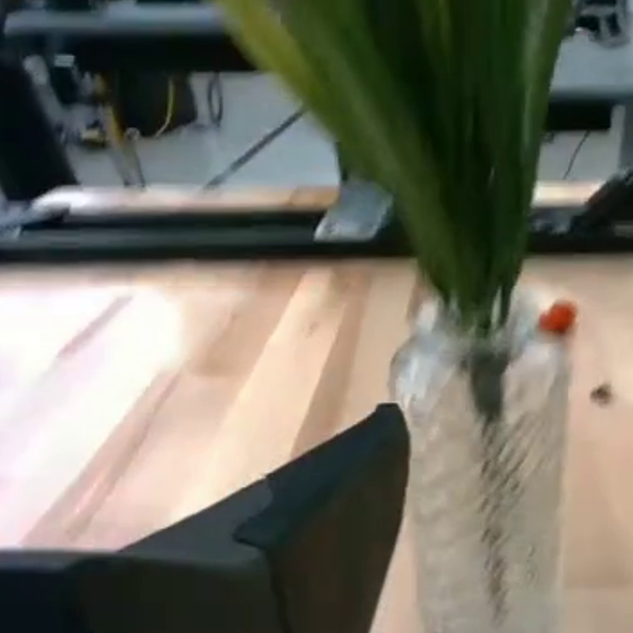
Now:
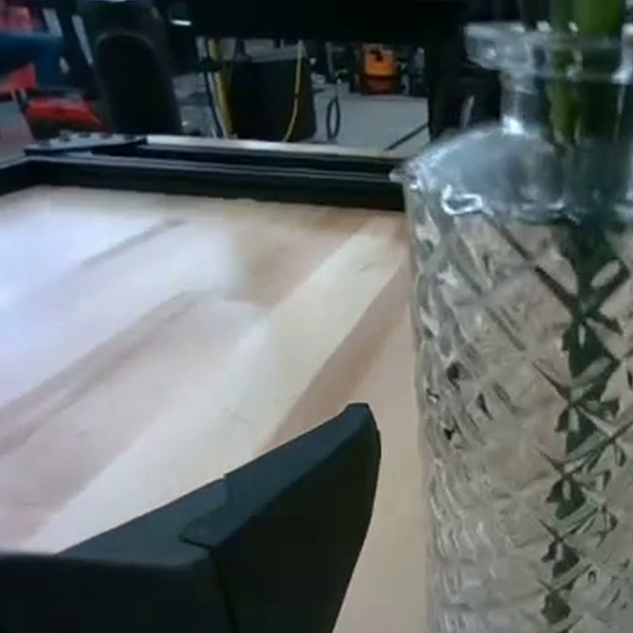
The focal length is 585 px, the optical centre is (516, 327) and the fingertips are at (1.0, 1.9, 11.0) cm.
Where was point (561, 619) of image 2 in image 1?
[497, 592]
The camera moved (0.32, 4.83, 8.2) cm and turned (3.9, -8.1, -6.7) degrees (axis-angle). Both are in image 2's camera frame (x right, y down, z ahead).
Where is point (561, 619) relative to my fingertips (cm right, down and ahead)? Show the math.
Same point in image 1: (497, 592)
Lens distortion: small
Corrected for the turn = (497, 592) rotated by (-3.9, 8.1, 6.7) degrees = (546, 643)
Shift in y = 643 - 619 = 24 px
Pixels from centre = 643 - 327 = 316 px
Depth = (focal length × move down - pixels from centre × move ahead) / shift = (585 × 4.83 - 316 × 8.2) / 24 = (2825.55 - 2591.2) / 24 = 234.35 / 24 = 9.8 cm
Right of the camera = (x - centre x) × depth / focal length = (561 - 516) × 9.8 / 585 = 0.8 cm
Down from the camera = (y - centre y) × depth / focal length = (619 - 327) × 9.8 / 585 = 4.9 cm
From the fingertips = (right, down, depth) - fingertips = (0.8, 4.9, 9.8) - (1.0, 1.9, 11.0) = (-0.2, 3.0, -1.2) cm
Between the fingers? no
